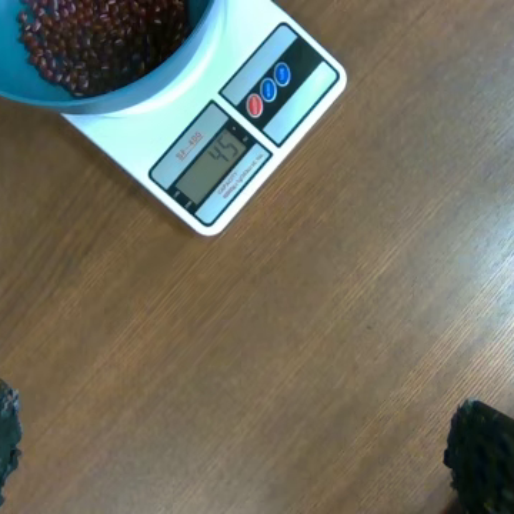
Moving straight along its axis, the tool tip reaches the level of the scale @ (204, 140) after 24.7 cm.
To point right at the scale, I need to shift 2.6 cm left and 0.5 cm up.
